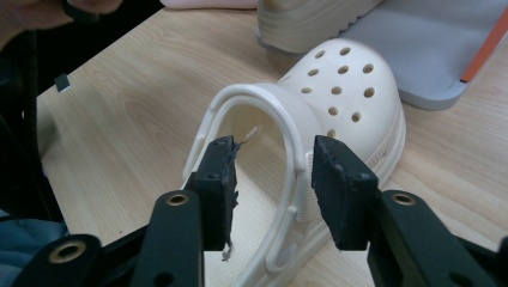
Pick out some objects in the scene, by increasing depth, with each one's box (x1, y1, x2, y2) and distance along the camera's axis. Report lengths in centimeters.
white clog shoe: [183, 39, 405, 287], 18.4 cm
gray plastic tray: [339, 0, 508, 110], 25.3 cm
white clog shoe: [258, 0, 382, 54], 26.2 cm

